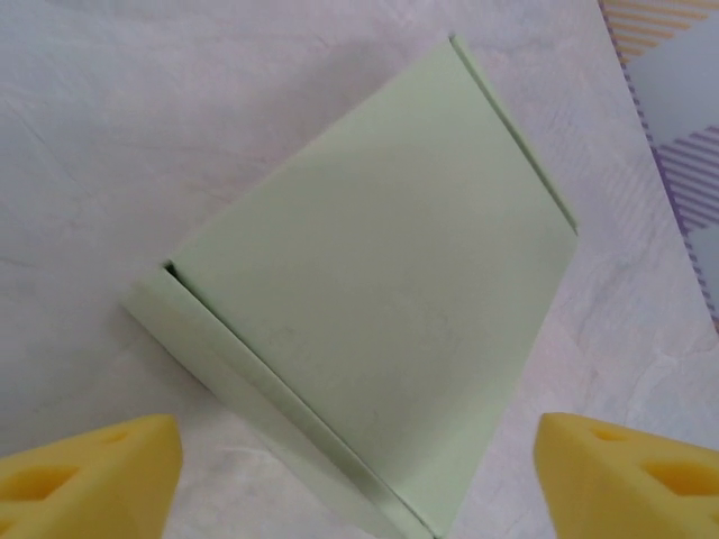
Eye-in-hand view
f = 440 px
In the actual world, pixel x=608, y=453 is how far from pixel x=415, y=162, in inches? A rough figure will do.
4

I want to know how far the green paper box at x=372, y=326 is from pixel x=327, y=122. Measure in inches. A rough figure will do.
4

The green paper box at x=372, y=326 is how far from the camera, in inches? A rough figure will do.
5

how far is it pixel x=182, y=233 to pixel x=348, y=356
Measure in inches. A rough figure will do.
3

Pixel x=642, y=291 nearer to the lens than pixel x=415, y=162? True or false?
False

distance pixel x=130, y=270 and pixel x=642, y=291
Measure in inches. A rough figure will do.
13

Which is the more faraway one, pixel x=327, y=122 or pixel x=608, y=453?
pixel x=327, y=122

